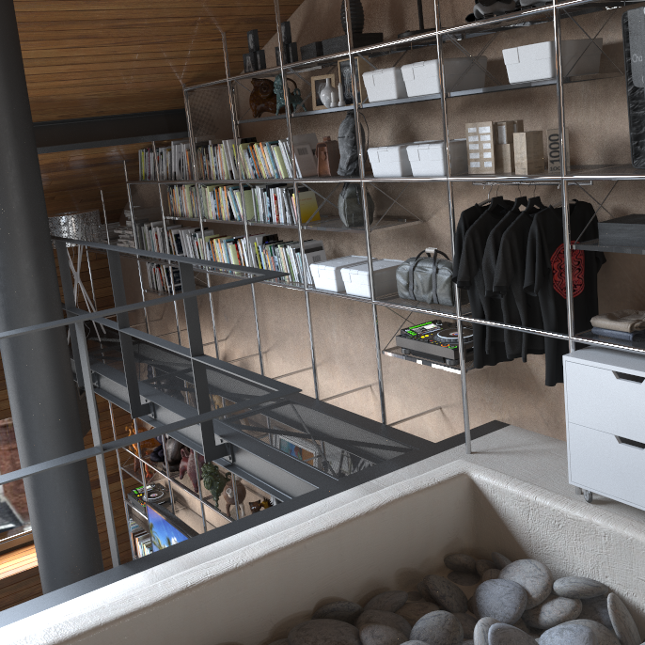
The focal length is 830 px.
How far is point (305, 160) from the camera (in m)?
4.37
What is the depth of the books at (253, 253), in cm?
500.0
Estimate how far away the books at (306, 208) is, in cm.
452.0
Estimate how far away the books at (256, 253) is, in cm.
495.9
